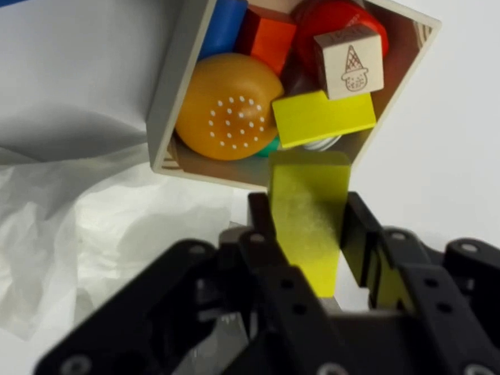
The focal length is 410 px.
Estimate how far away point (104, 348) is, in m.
0.084
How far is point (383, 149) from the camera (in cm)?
36.3
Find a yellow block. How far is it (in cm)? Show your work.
Position in the image: (314, 118)
Edges: (277, 125), (372, 103)
Size in the image = √((372 - 277)² + (125 - 103)²) = 98 px
True size ≈ 5.9 cm
Distance = focal length × true size / size in the image = 410 × 5.9 / 98 = 24.7 cm
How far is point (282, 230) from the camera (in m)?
0.154
